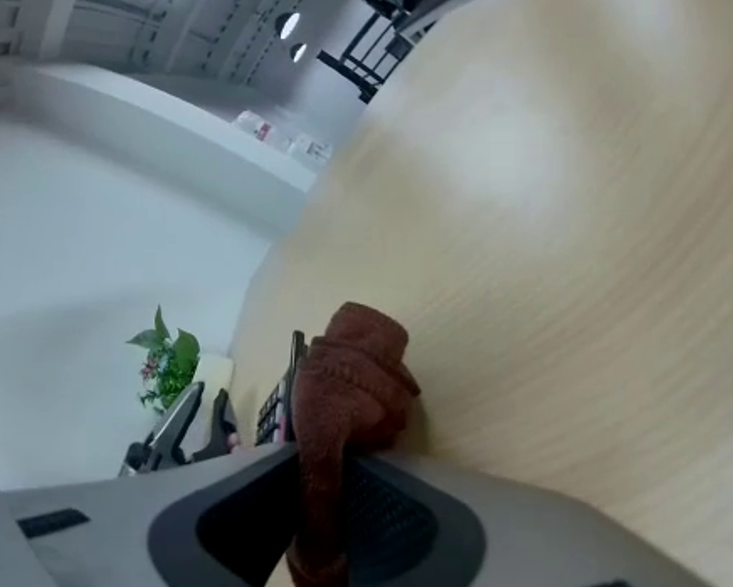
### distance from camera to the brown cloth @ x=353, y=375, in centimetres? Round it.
Roughly 9 cm

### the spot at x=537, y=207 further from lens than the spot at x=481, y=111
Nope

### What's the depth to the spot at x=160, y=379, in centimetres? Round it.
Roughly 36 cm

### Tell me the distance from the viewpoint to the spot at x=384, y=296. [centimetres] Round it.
Roughly 19 cm

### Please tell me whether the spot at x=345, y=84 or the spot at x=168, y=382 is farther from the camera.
The spot at x=345, y=84

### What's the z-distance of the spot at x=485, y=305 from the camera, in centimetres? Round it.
Roughly 12 cm

